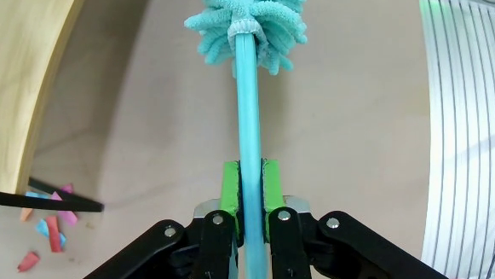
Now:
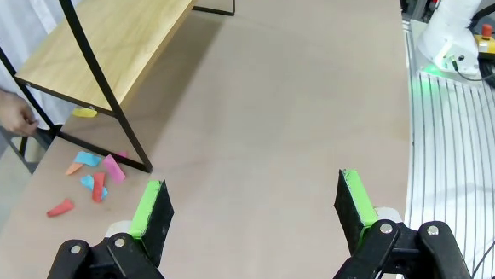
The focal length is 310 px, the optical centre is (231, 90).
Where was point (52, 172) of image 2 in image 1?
[8, 219]
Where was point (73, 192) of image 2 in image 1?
[33, 241]
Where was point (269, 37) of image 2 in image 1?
out of view
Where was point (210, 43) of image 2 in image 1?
[147, 4]
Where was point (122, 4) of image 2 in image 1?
[3, 8]
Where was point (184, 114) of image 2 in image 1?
[127, 122]
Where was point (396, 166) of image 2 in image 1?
[415, 157]
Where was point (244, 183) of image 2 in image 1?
hidden
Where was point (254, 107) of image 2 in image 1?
[216, 95]
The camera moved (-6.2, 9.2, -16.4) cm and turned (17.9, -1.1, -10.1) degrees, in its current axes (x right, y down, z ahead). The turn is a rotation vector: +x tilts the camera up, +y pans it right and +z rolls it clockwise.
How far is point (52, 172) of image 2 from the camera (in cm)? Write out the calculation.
In image 1: (8, 219)
Lens distortion: too large to triangulate
Depth ≈ 45.2 cm
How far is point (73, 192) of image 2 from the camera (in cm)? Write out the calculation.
In image 1: (33, 241)
Lens distortion: too large to triangulate
Depth ≈ 43.0 cm
